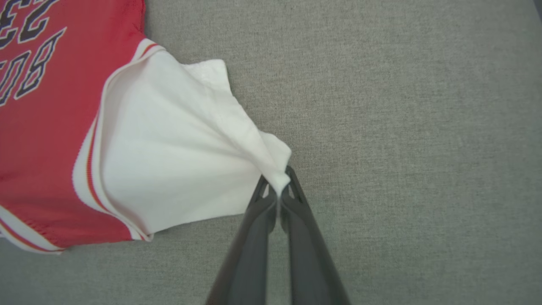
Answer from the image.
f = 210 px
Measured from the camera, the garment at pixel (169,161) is 13.5 centimeters away.
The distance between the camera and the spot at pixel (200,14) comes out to 16.8 centimeters.
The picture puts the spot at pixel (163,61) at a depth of 14.6 centimeters.
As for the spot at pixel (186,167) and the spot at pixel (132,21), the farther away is the spot at pixel (132,21).
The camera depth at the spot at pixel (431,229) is 13.4 centimeters.
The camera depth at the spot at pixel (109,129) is 14.0 centimeters.
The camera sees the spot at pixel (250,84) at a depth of 15.5 centimeters.
